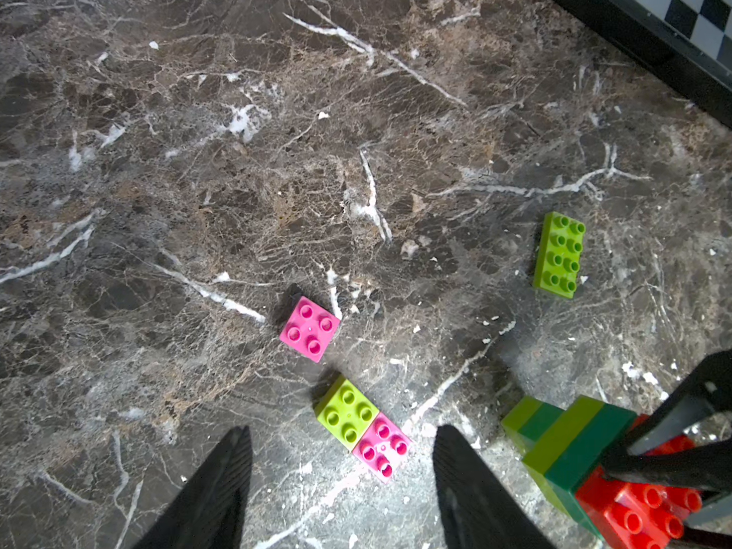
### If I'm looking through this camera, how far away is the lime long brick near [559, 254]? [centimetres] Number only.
27.9

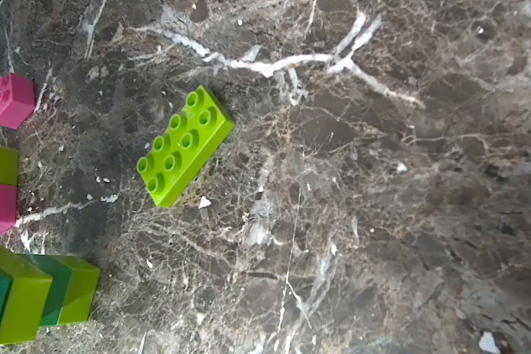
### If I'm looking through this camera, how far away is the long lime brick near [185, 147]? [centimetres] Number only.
22.2

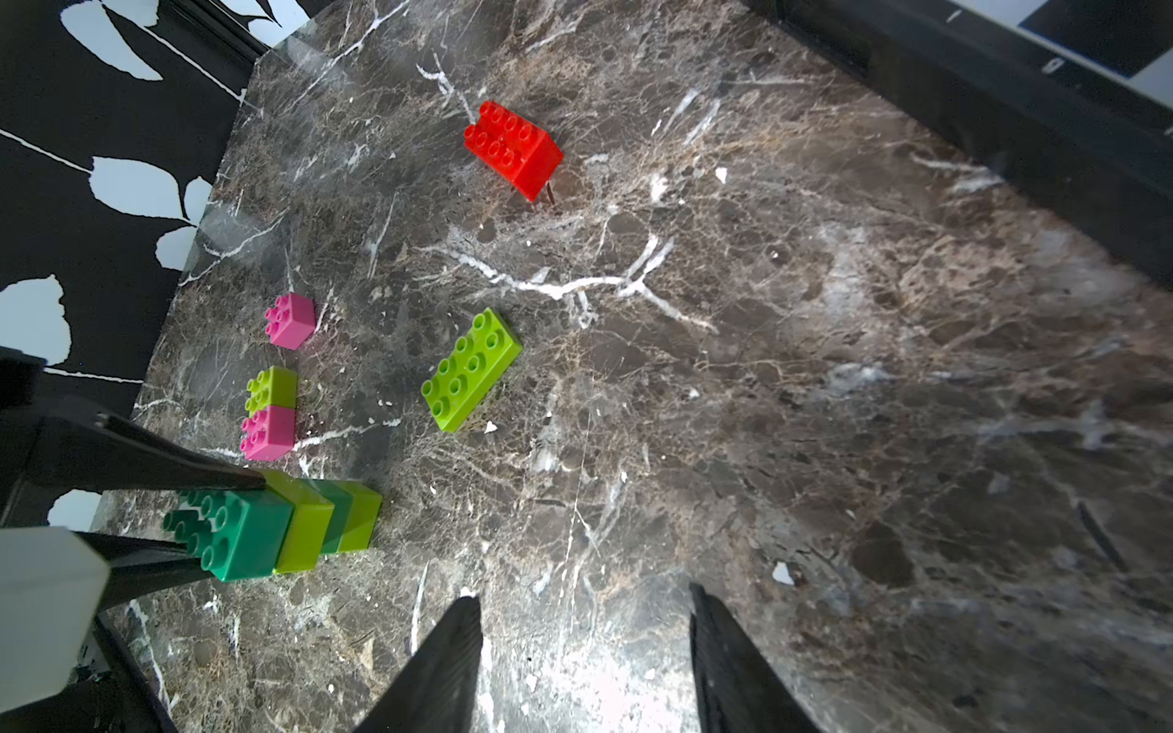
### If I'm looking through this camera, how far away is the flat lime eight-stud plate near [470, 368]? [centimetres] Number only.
22.8

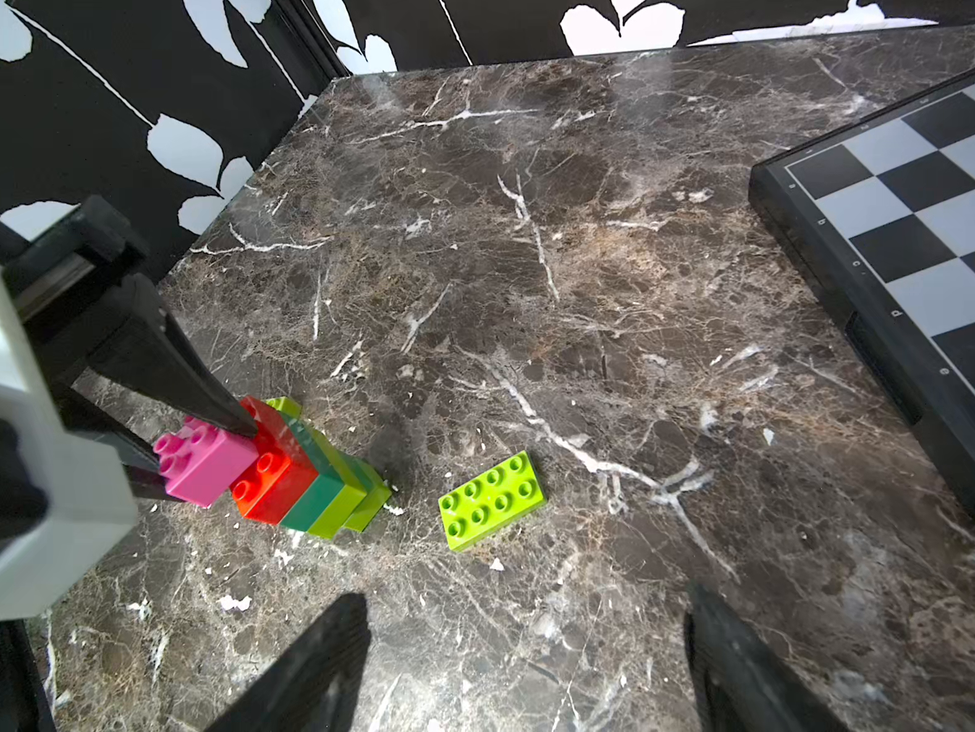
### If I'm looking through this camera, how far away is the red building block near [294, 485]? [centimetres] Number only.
21.0

